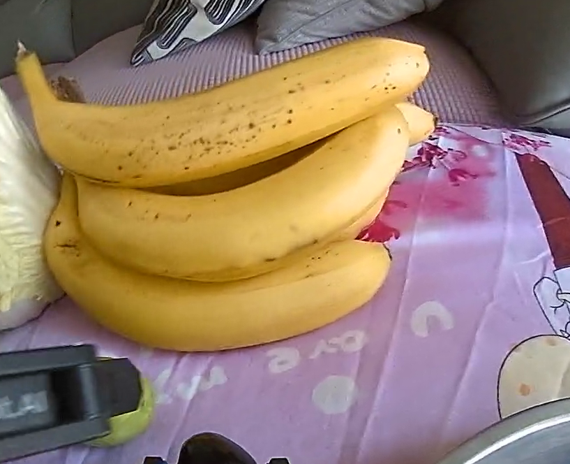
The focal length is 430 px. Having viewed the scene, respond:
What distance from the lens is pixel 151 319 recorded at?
18.4cm

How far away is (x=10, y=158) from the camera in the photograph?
0.540 feet

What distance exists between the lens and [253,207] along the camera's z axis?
0.17m

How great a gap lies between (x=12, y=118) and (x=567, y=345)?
0.28m

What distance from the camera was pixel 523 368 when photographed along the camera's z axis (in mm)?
163

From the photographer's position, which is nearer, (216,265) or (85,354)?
(85,354)

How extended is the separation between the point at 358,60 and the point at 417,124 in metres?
0.07

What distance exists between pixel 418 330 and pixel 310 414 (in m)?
0.06

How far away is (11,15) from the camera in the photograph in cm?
82.9

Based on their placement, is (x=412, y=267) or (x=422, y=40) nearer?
(x=412, y=267)

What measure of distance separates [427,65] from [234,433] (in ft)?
0.61

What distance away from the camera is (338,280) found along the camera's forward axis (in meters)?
0.19

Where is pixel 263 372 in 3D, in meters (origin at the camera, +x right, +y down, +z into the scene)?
(-0.009, 0.061, 0.181)

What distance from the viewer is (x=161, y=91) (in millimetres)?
432

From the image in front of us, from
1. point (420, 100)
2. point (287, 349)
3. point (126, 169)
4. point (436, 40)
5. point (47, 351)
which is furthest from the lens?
point (436, 40)

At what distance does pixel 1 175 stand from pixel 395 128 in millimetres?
178

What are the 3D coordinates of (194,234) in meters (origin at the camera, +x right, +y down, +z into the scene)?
(-0.036, 0.001, 0.170)

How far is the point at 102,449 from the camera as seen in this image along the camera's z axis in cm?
15.8

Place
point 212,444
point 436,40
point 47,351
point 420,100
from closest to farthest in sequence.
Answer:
point 47,351
point 212,444
point 420,100
point 436,40

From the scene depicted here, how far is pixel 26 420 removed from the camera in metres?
0.07

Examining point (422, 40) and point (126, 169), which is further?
point (422, 40)

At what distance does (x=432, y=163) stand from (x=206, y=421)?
223mm

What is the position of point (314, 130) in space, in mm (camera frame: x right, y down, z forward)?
(13, -43, 177)
